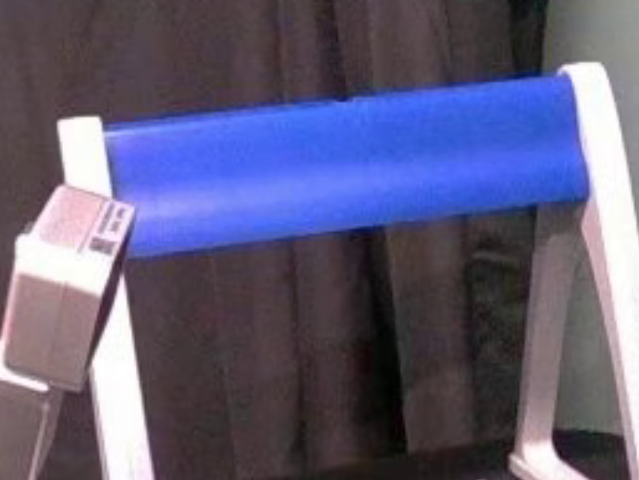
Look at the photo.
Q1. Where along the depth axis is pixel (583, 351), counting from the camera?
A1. 118.7 centimeters

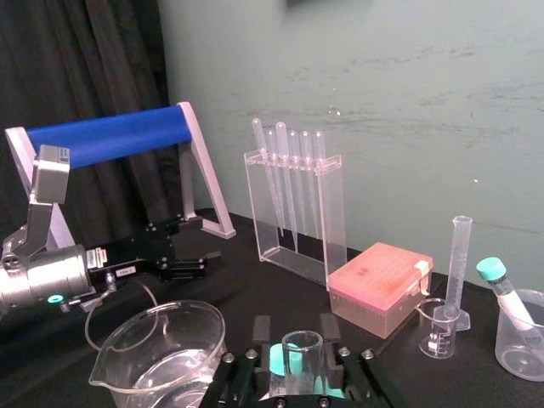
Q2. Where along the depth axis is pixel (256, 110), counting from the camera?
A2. 105.1 centimeters

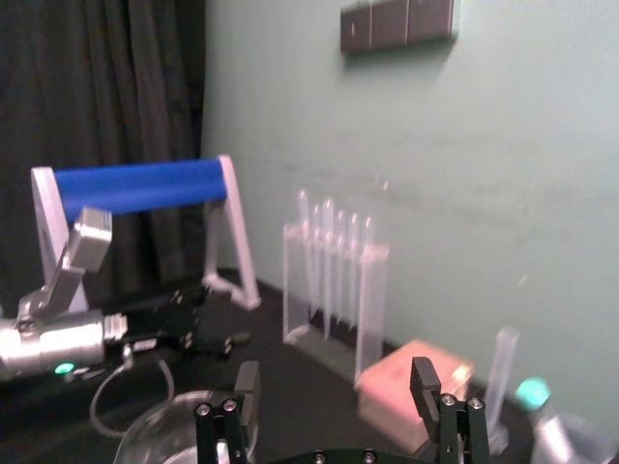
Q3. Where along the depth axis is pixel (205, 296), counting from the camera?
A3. 48.3 centimeters

